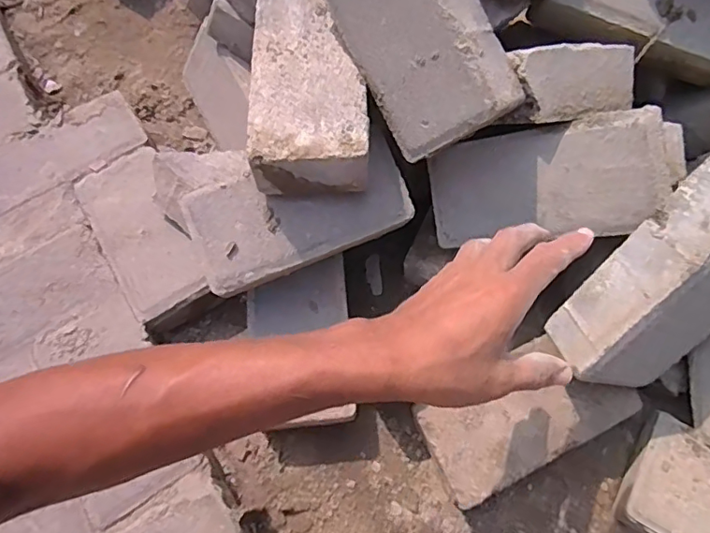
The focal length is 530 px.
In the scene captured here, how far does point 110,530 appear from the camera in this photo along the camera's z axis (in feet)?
1.631

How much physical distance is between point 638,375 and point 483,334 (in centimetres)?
27.7

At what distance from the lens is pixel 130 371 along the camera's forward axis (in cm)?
29.1

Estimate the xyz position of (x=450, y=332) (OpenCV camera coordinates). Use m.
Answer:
(0.053, 0.036, 0.298)

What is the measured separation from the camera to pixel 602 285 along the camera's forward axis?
452 mm

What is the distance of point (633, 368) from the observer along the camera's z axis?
1.558ft

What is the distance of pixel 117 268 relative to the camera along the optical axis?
59.6 cm

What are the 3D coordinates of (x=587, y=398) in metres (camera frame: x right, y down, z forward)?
(0.227, 0.127, 0.524)

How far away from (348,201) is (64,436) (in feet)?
1.030

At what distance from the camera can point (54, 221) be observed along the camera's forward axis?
2.024 ft

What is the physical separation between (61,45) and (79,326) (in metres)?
0.468

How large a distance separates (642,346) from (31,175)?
2.216 ft

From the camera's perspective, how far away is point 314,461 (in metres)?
0.573

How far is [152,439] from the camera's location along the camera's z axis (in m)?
0.285

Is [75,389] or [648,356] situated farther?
[648,356]

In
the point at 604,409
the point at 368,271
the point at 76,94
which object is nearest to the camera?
the point at 604,409

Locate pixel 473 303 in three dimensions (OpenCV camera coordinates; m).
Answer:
(0.068, 0.020, 0.305)

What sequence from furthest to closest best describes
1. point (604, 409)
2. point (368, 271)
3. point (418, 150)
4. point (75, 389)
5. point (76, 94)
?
point (76, 94) → point (368, 271) → point (604, 409) → point (418, 150) → point (75, 389)

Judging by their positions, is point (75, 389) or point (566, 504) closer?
point (75, 389)

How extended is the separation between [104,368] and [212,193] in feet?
0.780

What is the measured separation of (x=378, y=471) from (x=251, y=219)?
0.292 metres

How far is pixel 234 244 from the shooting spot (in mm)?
494

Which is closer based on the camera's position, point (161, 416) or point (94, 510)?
point (161, 416)
